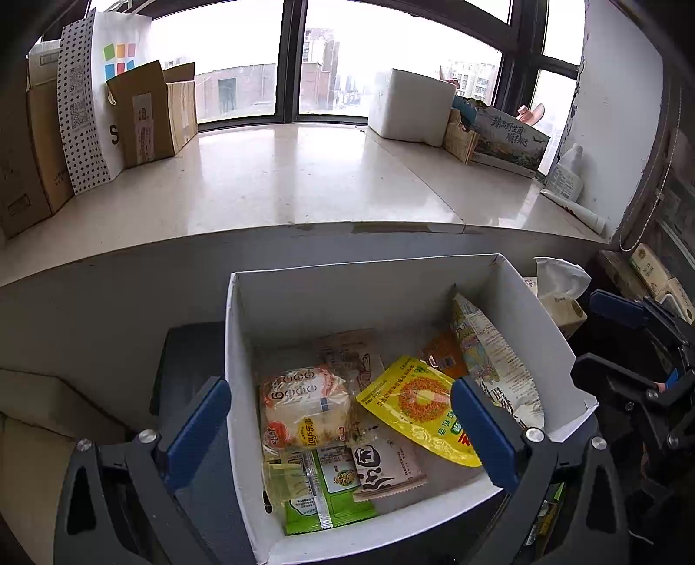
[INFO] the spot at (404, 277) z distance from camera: 252mm
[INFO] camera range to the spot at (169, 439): 62mm
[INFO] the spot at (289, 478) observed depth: 180mm
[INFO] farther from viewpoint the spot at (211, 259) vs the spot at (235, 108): the spot at (235, 108)
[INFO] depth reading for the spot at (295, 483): 182mm
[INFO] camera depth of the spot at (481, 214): 318mm
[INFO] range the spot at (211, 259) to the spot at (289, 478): 214mm
